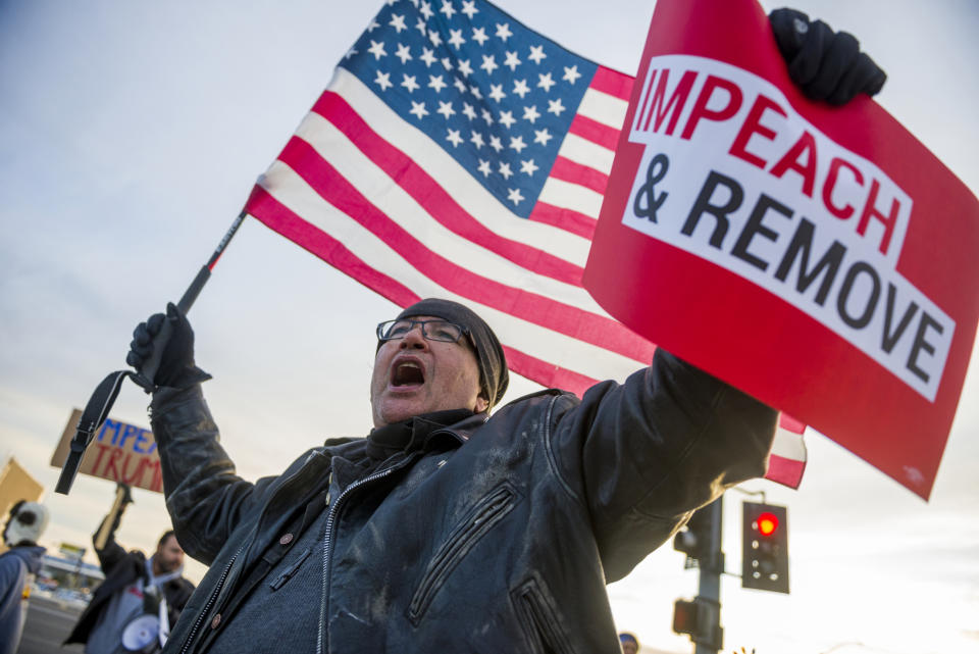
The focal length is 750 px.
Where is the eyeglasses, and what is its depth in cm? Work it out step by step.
Location: (426, 330)
Edge pixels: (377, 329), (465, 331)
Apparent size = √((465 - 377)² + (331 - 329)²) = 88 px
True size ≈ 12.9 cm
Distance = focal length · true size / apparent size = 750 · 12.9 / 88 = 109.9 cm
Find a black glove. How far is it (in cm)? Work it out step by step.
Location: (824, 58)
Edge pixels: (768, 17), (875, 94)
Apparent size = √((875 - 768)² + (94 - 17)²) = 132 px
True size ≈ 10.7 cm
Distance = focal length · true size / apparent size = 750 · 10.7 / 132 = 60.8 cm
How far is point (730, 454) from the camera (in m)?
0.602
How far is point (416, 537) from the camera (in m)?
0.693
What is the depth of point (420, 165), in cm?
160.4
